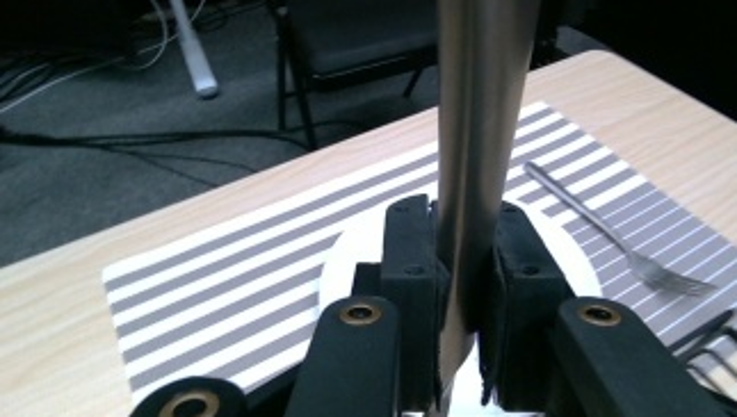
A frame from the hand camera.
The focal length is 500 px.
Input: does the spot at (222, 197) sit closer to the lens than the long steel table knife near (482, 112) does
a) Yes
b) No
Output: b
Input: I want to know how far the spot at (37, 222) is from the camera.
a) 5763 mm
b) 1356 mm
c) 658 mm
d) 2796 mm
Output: b
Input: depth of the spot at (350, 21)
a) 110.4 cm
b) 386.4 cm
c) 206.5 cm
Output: a
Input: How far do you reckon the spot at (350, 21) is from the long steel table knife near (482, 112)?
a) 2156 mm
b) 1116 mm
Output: b
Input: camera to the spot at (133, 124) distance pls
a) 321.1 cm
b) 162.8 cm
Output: b
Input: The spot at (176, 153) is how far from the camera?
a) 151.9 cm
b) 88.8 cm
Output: a
